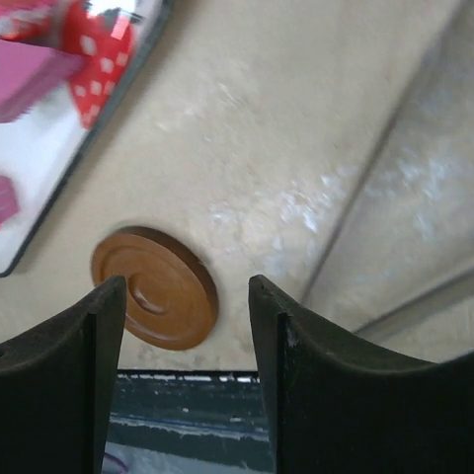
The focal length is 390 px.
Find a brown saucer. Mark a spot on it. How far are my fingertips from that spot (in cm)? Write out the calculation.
Where the fingertips would meet: at (187, 283), depth ~ 15.0 cm
Brown saucer: at (171, 290), depth ~ 28.7 cm
Forward = object depth - fingertip depth = 28.7 - 15.0 = 13.7 cm
Right of the fingertips ~ -1.3 cm
Down from the fingertips ~ 2.0 cm
Straight-line distance = sqrt(forward**2 + right**2 + down**2) = sqrt(13.7**2 + (-1.3)**2 + 2.0**2) = 13.9 cm
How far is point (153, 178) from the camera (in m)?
0.255
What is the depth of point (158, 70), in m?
0.215
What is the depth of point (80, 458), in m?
0.087
